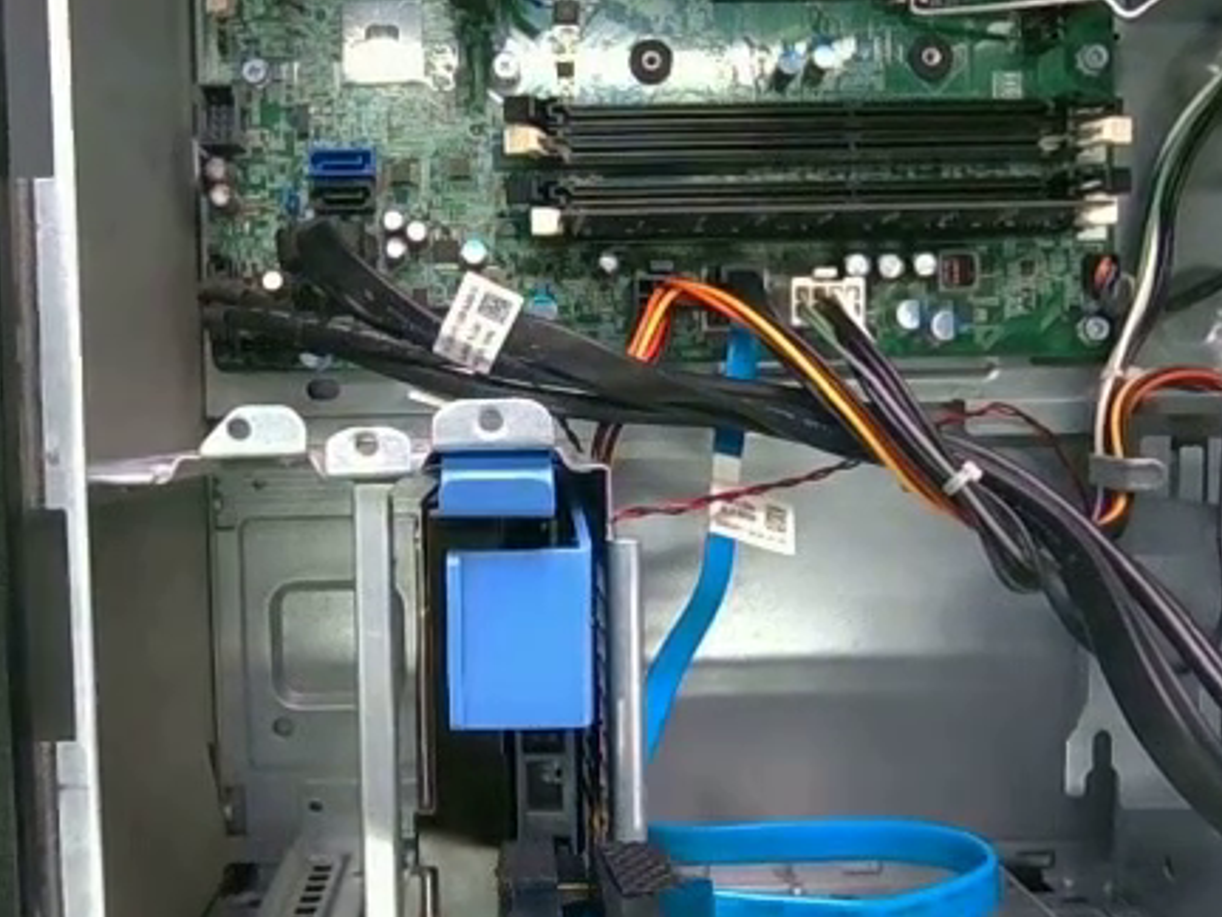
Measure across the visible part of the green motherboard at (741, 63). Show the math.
Actual size ≈ 24.4 cm
Edges: (199, 63), (1113, 63)
Size in the image = 1113 - 199 = 914 px
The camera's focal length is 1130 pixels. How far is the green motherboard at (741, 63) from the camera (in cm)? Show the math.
Depth = focal length × actual size / size in the image = 1130 × 24.4 / 914 = 30.2 cm
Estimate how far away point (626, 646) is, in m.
0.174
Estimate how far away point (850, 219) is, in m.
0.288
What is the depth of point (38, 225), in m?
0.150
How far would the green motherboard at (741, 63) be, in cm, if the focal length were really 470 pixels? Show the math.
Depth = focal length × actual size / size in the image = 470 × 24.4 / 914 = 12.5 cm
